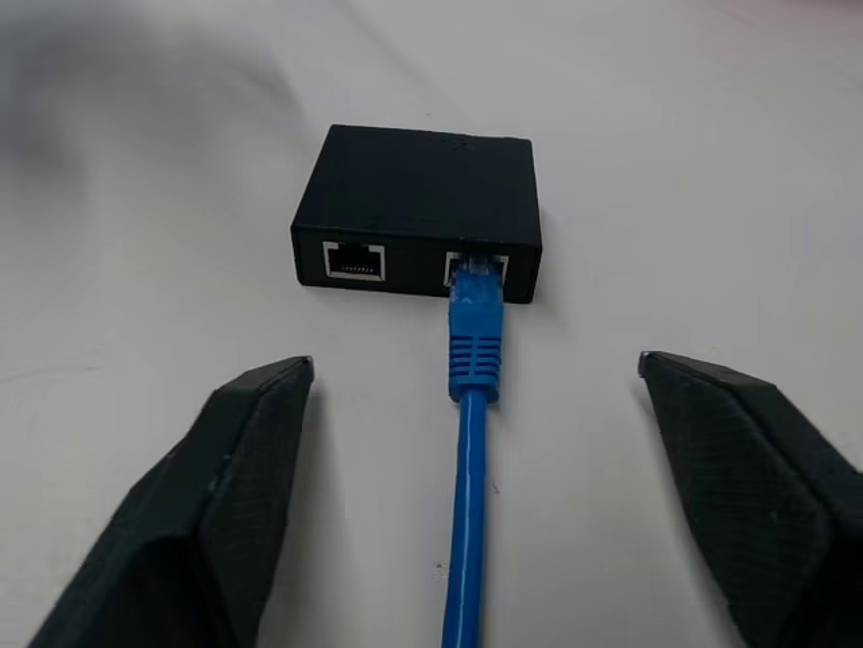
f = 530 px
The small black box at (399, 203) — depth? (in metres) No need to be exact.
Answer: About 0.12 metres
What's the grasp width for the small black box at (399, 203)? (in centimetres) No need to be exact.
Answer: About 5 centimetres
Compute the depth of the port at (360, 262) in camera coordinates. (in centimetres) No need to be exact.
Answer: About 12 centimetres
